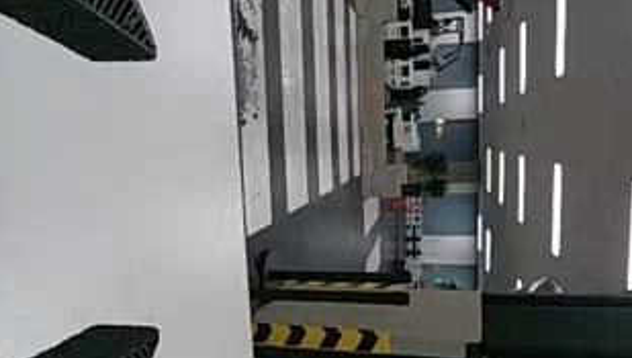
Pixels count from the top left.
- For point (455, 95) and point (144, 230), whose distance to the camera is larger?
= point (455, 95)
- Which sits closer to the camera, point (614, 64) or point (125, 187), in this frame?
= point (125, 187)
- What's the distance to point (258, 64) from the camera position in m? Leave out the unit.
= 2.68
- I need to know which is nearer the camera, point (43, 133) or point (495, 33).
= point (43, 133)
